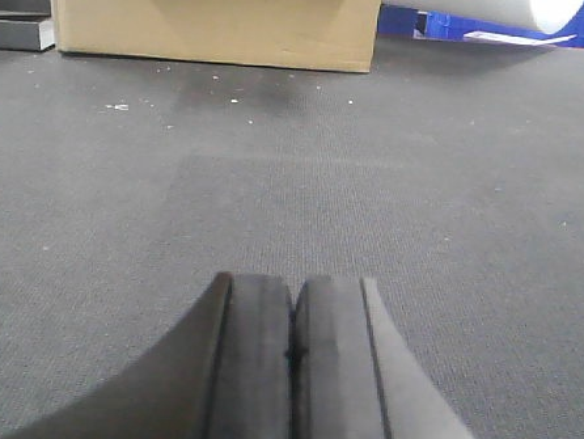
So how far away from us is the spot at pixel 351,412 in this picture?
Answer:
8.0 centimeters
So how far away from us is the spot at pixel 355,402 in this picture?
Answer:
8.2 centimeters
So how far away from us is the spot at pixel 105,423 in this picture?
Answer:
7.1 centimeters
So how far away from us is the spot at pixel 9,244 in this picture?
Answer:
40.7 centimeters
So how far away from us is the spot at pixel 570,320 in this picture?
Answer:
38.5 centimeters
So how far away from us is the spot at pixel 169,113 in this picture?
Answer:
68.7 centimeters
